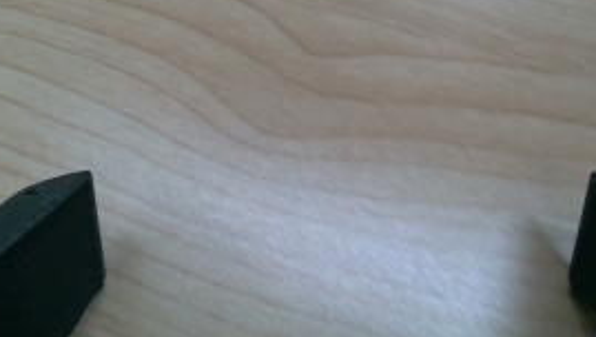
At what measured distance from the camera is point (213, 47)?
0.120m

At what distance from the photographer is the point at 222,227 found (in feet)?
0.331

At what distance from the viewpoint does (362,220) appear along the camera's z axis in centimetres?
10.2

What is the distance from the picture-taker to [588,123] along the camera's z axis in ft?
0.367

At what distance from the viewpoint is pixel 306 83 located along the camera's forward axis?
11.6 cm

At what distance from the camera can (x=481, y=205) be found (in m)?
0.103

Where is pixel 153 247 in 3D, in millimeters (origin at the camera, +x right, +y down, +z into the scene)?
(-30, 16, 99)

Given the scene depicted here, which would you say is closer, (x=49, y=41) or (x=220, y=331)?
(x=220, y=331)

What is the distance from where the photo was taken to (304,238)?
100 mm

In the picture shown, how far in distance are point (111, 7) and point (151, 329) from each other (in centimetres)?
8.3

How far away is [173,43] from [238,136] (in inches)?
1.26

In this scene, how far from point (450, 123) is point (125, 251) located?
77 millimetres

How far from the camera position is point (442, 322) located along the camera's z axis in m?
0.093

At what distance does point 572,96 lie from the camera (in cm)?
11.5

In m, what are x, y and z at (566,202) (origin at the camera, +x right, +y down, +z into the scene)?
(0.057, 0.007, 0.104)

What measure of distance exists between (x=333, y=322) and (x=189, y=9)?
0.085 metres

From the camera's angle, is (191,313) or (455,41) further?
(455,41)

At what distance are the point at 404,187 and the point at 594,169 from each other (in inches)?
1.69

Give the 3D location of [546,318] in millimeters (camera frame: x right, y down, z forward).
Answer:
(48, 29, 94)

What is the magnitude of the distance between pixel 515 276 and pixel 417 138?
0.115ft
